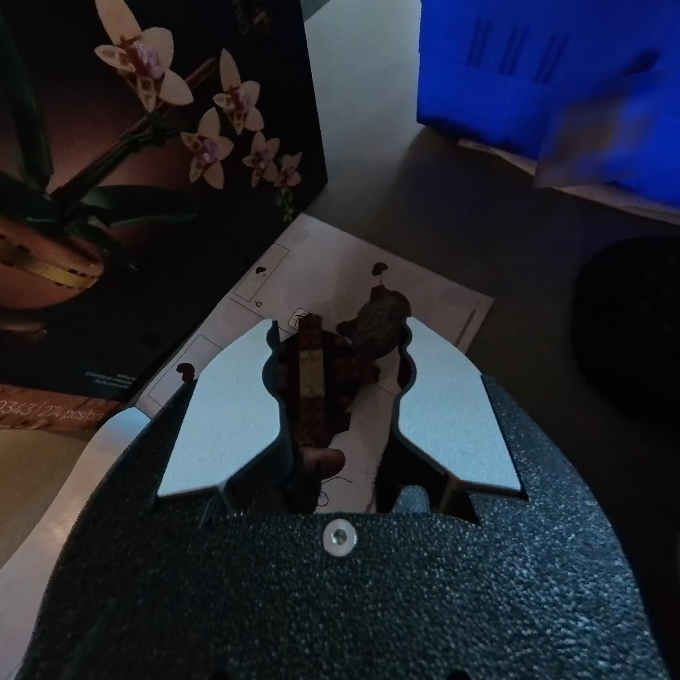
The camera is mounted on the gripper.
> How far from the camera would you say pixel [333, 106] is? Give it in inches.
11.3 inches.
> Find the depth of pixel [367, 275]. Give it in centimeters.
22.0 centimeters.
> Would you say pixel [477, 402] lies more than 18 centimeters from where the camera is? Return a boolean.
False
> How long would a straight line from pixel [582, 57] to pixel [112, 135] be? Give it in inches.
9.9 inches.
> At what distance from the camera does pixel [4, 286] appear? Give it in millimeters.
116 millimeters.
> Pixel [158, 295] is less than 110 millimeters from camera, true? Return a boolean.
False
